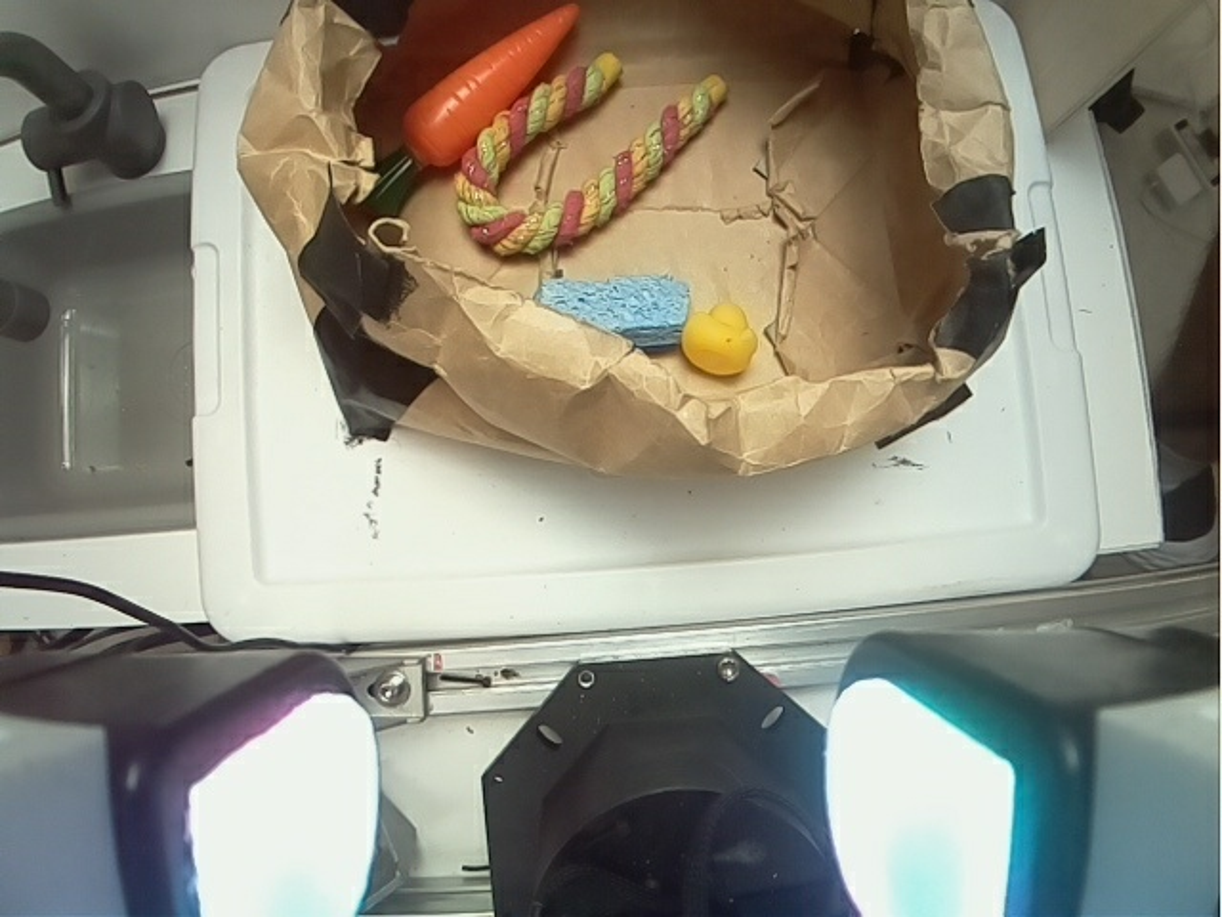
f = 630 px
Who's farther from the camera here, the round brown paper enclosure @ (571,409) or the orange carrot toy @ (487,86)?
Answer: the orange carrot toy
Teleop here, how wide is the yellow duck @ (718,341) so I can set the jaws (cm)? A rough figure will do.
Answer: 3 cm
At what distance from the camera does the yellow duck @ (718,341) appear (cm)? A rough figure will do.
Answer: 27 cm
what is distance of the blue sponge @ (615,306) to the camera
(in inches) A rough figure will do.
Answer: 11 in
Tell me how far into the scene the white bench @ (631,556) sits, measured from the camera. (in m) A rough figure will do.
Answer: 0.28 m
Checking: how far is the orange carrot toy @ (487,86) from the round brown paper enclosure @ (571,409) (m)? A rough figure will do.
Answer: 0.17 m
